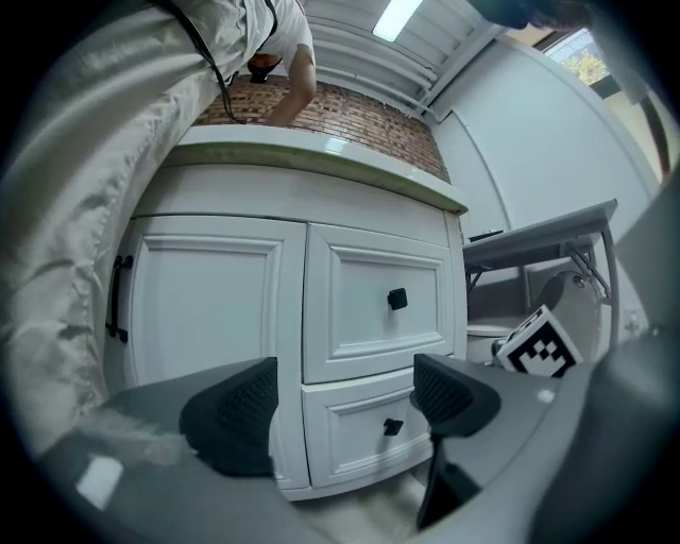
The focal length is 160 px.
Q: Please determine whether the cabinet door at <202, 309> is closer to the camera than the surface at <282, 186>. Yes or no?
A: yes
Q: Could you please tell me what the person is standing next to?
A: A cabinet with drawers
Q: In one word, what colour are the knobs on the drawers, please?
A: Black
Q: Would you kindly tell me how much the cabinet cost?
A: I'm sorry, but the photo doesn't show what the cabinet cost, so I can't tell.
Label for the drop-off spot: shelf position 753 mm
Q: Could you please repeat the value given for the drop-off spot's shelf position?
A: 753 mm
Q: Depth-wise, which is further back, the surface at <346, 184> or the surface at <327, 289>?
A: the surface at <346, 184>
